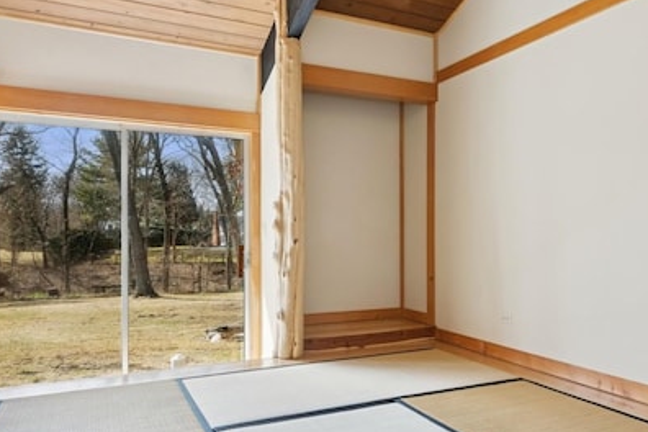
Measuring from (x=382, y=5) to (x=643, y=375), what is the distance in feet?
11.3

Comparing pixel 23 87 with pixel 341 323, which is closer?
pixel 23 87

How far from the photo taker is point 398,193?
5.32 m

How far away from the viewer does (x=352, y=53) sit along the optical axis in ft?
15.4

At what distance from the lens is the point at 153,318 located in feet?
14.9

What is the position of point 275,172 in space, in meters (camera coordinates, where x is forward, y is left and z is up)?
(4.31, 0.38, 0.34)

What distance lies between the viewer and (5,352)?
426 cm

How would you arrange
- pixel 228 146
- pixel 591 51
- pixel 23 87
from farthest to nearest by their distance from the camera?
pixel 228 146, pixel 23 87, pixel 591 51

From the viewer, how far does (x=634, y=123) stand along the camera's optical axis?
309 centimetres

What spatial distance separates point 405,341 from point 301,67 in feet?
8.14

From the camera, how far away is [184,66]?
4550 millimetres

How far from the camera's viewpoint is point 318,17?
4.60 meters

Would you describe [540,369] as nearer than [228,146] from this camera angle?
Yes

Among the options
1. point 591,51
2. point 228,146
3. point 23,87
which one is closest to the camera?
point 591,51

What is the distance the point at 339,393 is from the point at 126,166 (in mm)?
2578

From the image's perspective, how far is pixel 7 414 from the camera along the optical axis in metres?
2.89

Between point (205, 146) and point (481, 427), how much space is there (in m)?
3.28

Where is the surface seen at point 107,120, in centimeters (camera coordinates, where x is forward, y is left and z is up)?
(430, 169, 74)

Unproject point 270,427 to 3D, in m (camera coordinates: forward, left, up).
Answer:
(2.62, 0.27, -1.07)

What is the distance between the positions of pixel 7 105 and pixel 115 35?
3.15 feet

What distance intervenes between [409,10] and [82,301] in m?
3.67

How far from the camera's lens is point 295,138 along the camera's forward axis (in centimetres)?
414

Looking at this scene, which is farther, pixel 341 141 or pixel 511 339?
pixel 341 141
